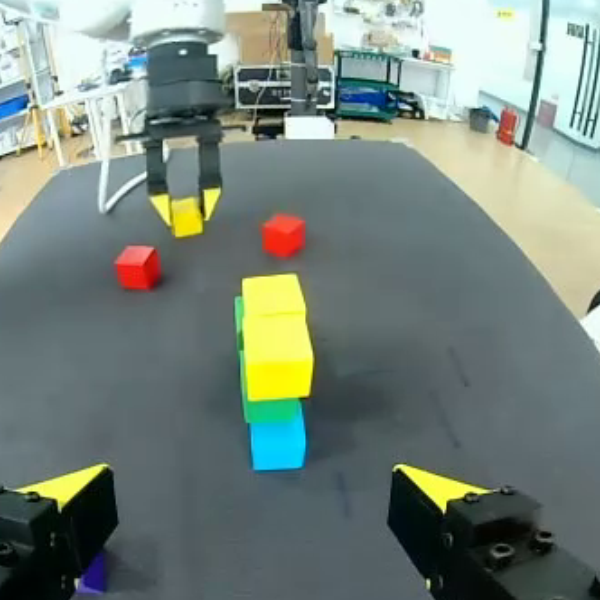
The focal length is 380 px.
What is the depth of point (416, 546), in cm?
8.1
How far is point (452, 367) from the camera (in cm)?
27.1
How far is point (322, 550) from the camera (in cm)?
18.5
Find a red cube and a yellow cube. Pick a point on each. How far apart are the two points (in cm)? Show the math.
Red cube: pixel (140, 268), depth ≈ 32.3 cm
Yellow cube: pixel (277, 340), depth ≈ 17.5 cm
Difference across the image ≈ 13.3 cm
Depth difference = 32.3 - 17.5 = 14.8 cm
Straight-line distance = √(difference across the image² + depth difference²) = √(13.3² + 14.8²) = 19.9 cm
